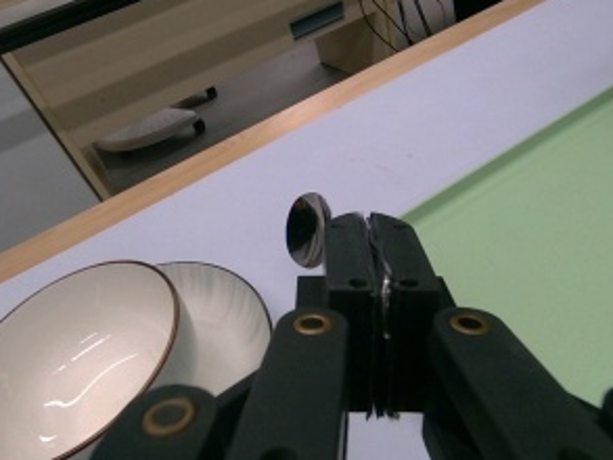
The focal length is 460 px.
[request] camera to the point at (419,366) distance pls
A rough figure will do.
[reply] about 8cm
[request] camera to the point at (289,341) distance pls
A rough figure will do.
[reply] about 7cm
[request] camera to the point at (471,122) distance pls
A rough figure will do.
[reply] about 40cm
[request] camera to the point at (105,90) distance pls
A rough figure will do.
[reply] about 129cm
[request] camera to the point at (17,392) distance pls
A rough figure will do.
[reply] about 24cm
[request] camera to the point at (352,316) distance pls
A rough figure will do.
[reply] about 8cm
